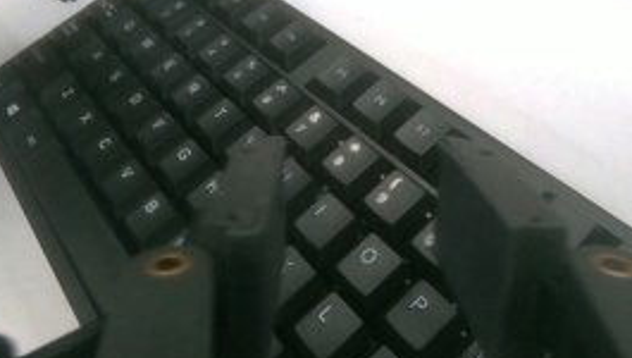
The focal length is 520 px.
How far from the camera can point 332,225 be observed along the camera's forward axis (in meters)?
0.148

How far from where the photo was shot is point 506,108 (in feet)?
0.602

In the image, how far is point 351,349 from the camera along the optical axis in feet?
0.431

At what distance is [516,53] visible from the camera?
0.195m

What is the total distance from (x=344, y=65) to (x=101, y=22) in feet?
0.394

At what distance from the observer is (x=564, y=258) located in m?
0.072

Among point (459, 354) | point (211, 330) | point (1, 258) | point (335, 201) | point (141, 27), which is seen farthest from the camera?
point (141, 27)

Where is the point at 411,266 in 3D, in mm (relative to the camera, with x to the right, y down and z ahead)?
(26, 23, 142)

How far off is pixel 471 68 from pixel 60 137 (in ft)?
0.527

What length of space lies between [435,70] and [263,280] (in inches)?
5.79

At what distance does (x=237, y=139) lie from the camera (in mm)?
172

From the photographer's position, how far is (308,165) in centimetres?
16.4

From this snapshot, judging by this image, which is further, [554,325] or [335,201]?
[335,201]

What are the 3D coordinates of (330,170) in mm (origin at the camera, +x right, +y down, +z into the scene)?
(4, -3, 158)

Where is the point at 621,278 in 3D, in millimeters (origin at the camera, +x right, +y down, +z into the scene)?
(39, 12, 66)

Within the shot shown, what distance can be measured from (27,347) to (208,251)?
134 mm

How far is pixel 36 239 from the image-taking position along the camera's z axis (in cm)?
17.8

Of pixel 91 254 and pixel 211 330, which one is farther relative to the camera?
pixel 91 254

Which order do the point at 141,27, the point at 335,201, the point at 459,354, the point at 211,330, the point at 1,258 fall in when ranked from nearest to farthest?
the point at 211,330 → the point at 459,354 → the point at 335,201 → the point at 1,258 → the point at 141,27

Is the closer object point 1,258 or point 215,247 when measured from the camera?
point 215,247

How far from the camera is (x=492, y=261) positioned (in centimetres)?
7.8

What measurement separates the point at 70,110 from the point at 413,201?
139 millimetres

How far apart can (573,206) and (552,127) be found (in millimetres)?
48
